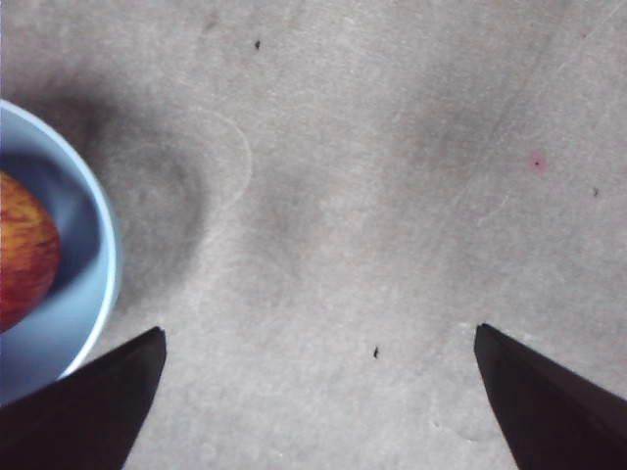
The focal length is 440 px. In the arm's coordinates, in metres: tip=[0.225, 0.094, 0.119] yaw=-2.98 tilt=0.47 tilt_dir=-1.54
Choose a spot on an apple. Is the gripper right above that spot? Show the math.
Apple: pixel (24, 250)
Spot straight below the gripper: (307, 310)
Error right in the image ~ -0.105 m
Error up in the image ~ 0.025 m
Image right, in the arm's axes = (cos(yaw), sin(yaw)) = (cos(-2.98), sin(-2.98)) = (-0.987, -0.161)
Image up, in the arm's axes = (-sin(yaw), cos(yaw)) = (0.161, -0.987)
Move = error right * image right + error up * image up = -0.105 * (-0.987, -0.161) + 0.025 * (0.161, -0.987) = (0.108, -0.008) m
Goal = tip + move = (0.225, 0.094) + (0.108, -0.008) = (0.333, 0.086) m
Length of the move = sqrt(0.108**2 + (-0.008)**2) = 0.108 m
Lined up (within 0.02 m)? 0.108 >= 0.02, so no
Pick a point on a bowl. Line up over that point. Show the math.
Bowl: pixel (93, 284)
Spot straight below the gripper: (307, 310)
Error right in the image ~ -0.095 m
Error up in the image ~ 0.012 m
Image right, in the arm's axes = (cos(yaw), sin(yaw)) = (cos(-2.98), sin(-2.98)) = (-0.987, -0.161)
Image up, in the arm's axes = (-sin(yaw), cos(yaw)) = (0.161, -0.987)
Move = error right * image right + error up * image up = -0.095 * (-0.987, -0.161) + 0.012 * (0.161, -0.987) = (0.096, 0.003) m
Goal = tip + move = (0.225, 0.094) + (0.096, 0.003) = (0.321, 0.097) m
Length of the move = sqrt(0.096**2 + 0.003**2) = 0.096 m
Already lined up (within 0.02 m)? 0.096 >= 0.02, so no
